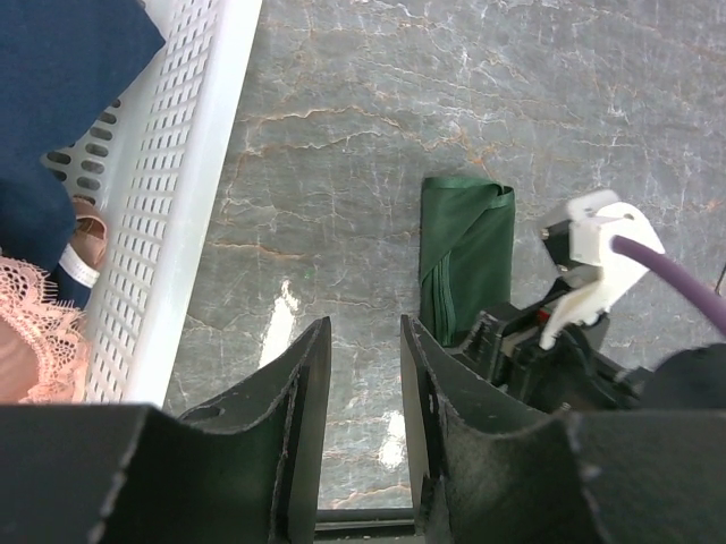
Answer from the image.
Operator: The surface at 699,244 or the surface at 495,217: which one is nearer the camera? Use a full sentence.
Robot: In the comparison between the surface at 699,244 and the surface at 495,217, the closer to the camera is the surface at 495,217.
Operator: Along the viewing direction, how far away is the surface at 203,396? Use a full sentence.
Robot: The surface at 203,396 has a depth from the camera of 29.0 cm.
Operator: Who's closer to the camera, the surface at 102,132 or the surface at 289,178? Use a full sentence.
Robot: Looking at the surface at 102,132 and the surface at 289,178, the camera sits closer to the surface at 102,132.
